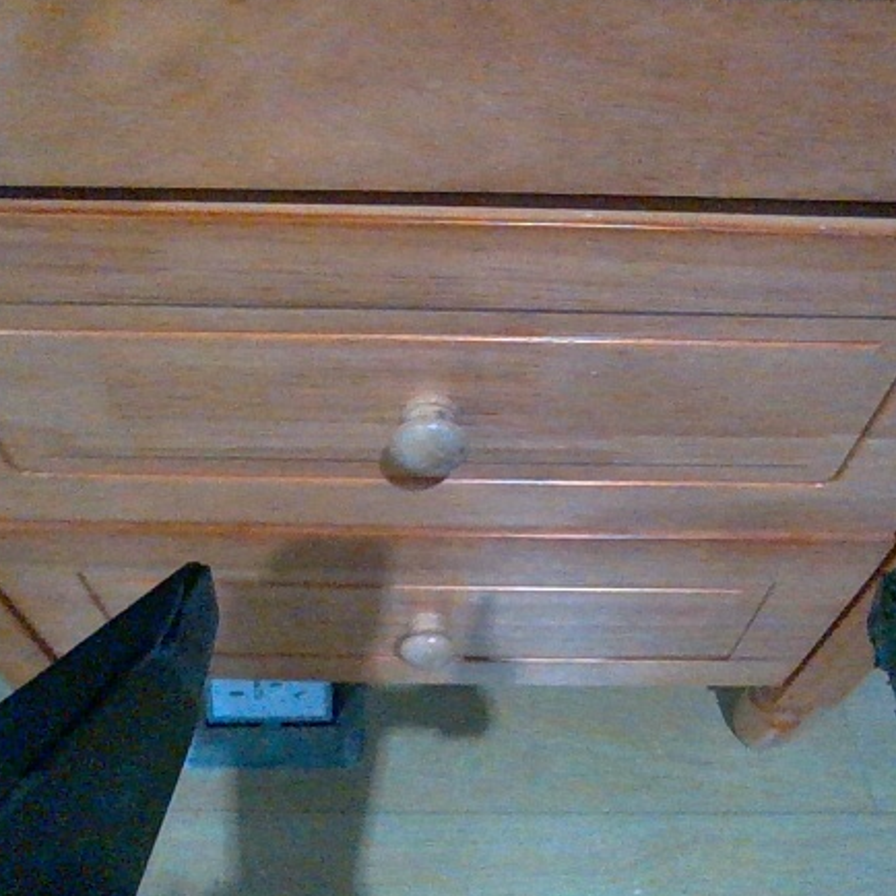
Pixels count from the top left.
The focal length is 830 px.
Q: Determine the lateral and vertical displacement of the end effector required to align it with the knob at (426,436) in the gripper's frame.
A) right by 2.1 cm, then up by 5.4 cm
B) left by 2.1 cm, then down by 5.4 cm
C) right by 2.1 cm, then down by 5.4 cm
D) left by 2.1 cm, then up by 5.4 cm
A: B
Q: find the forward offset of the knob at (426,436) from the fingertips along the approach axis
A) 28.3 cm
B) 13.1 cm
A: B
